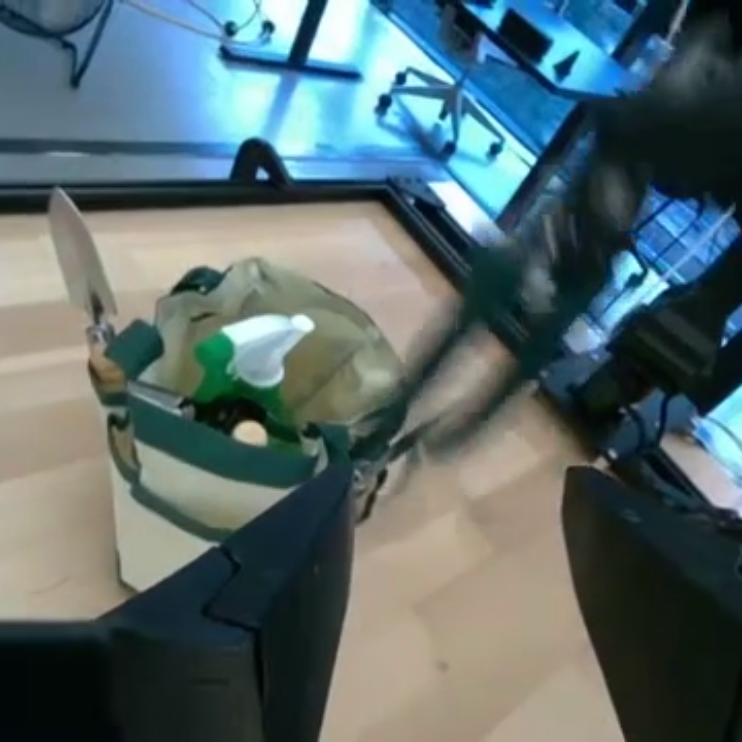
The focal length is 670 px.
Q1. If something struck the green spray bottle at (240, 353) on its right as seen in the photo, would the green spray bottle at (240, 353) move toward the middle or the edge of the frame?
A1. the edge

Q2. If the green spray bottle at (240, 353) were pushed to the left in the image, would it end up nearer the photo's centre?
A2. no

